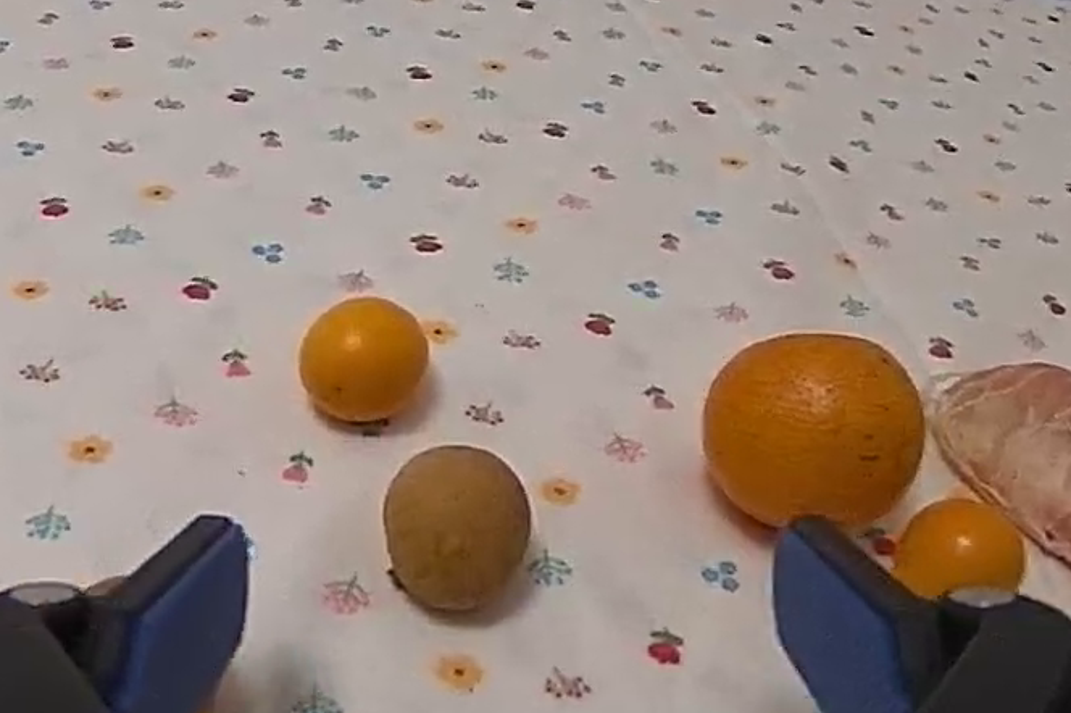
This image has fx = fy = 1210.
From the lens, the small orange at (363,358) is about 0.22 meters away.
